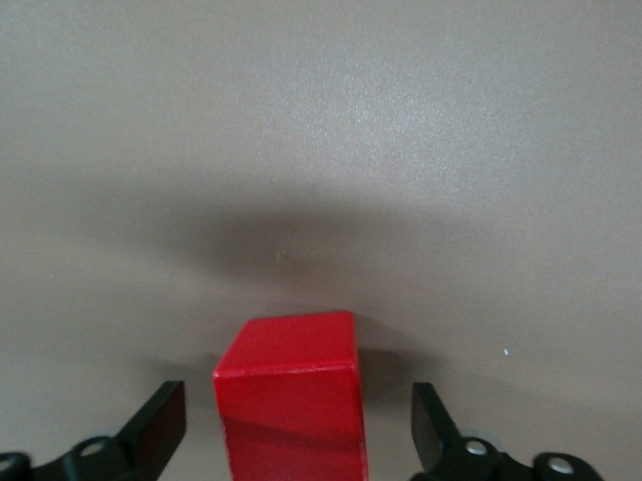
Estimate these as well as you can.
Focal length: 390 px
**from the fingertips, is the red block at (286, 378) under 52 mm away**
Yes

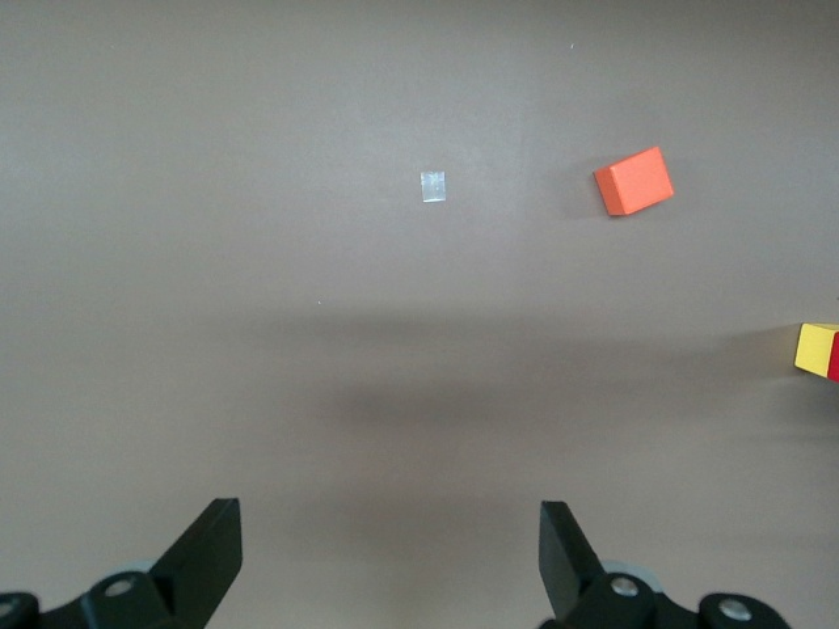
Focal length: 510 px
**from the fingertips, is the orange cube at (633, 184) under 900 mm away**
Yes

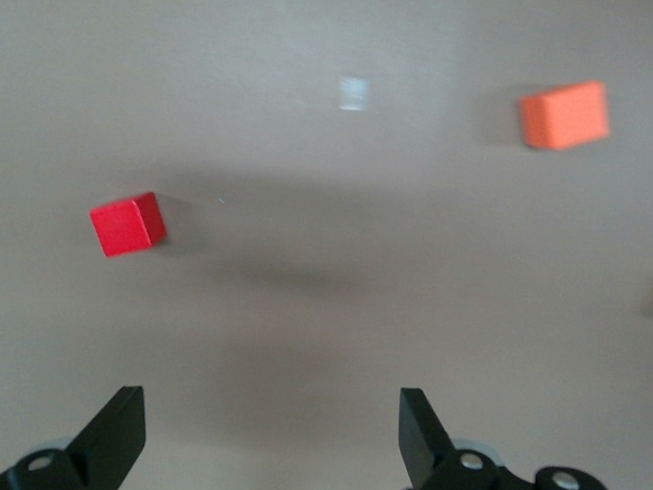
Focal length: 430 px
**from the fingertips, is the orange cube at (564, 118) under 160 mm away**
No

